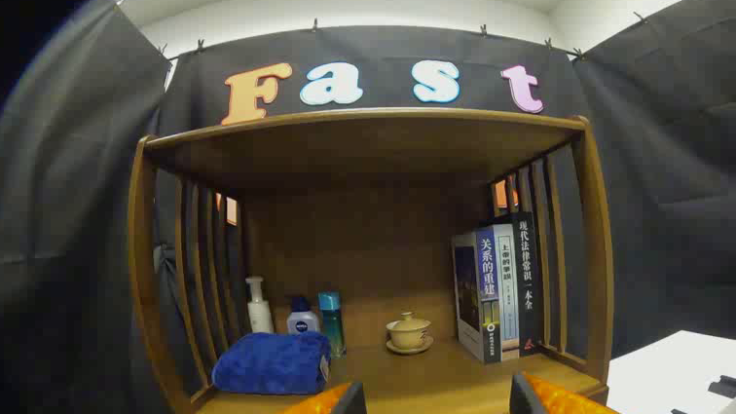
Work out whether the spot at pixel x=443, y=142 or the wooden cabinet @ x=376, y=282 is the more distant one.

The wooden cabinet @ x=376, y=282 is further away.

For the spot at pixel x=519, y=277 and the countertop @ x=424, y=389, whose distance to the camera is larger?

I'd go with the spot at pixel x=519, y=277.

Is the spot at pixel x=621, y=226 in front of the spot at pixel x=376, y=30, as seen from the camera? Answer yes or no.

Yes

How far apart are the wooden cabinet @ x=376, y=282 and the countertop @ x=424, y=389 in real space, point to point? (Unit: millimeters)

Straight line: 325 millimetres.

